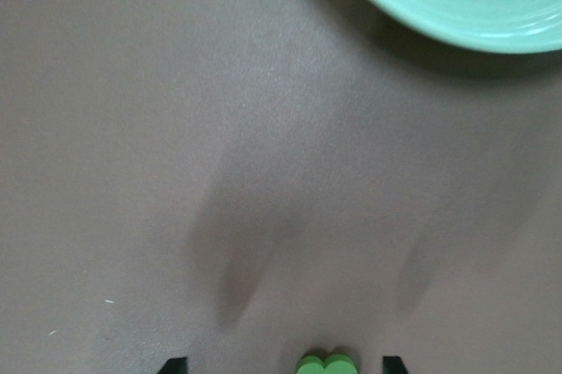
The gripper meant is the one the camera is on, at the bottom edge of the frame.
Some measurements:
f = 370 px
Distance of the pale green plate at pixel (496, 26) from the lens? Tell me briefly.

That's 15.8 cm.

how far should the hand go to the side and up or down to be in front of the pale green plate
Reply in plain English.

9.1 cm to the right and 14.8 cm up, then it's aligned.

